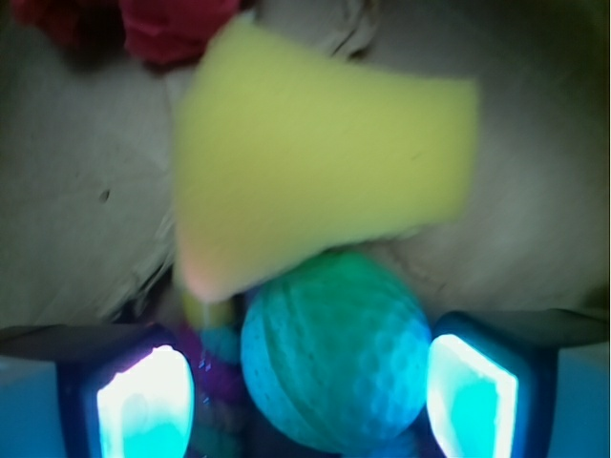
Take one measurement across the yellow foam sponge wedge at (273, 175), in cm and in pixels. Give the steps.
True size ≈ 4.9 cm
Endpoints: (175, 149), (444, 220)
Apparent size = √((444 - 175)² + (220 - 149)²) = 278 px
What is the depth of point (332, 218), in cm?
5.4
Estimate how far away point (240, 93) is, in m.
0.046
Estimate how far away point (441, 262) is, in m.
0.084
